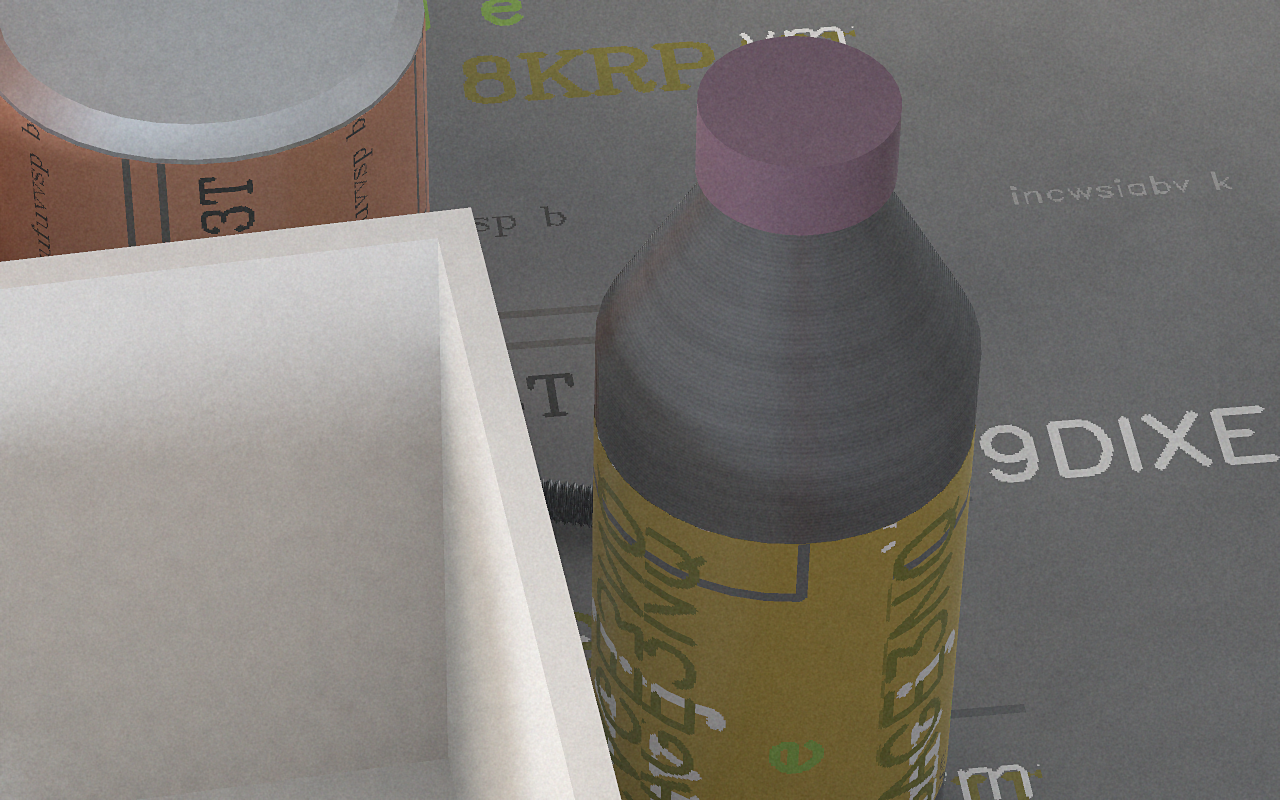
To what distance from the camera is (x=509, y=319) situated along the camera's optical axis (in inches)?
34.97

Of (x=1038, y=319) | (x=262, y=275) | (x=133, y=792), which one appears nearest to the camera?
(x=262, y=275)

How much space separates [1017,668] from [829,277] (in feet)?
0.48

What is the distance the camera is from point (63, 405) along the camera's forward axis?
0.73 meters

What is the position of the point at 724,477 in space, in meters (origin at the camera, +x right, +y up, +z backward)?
(0.013, -0.012, -0.710)

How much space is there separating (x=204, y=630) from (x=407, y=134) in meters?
0.09

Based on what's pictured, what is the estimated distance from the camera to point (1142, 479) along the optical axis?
860mm

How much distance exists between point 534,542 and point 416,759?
0.13m

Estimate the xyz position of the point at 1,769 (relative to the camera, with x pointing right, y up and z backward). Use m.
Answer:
(-0.105, -0.061, -0.785)

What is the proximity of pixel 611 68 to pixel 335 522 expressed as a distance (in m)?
0.20

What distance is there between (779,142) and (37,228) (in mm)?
151

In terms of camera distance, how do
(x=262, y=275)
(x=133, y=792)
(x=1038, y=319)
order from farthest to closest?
(x=1038, y=319) > (x=133, y=792) > (x=262, y=275)

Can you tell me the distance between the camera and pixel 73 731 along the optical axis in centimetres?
78.2

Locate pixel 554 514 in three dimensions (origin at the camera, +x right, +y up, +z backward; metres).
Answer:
(-0.015, -0.020, -0.842)

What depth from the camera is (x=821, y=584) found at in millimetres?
723

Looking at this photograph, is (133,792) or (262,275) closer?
(262,275)

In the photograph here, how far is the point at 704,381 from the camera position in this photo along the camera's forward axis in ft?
2.32

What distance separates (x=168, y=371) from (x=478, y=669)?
6.7 centimetres

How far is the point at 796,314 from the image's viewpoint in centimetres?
70.0

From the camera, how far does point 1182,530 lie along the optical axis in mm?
850

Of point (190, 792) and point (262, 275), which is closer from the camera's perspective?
point (262, 275)

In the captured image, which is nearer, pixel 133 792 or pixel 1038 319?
pixel 133 792

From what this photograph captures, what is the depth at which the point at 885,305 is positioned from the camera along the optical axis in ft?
2.31
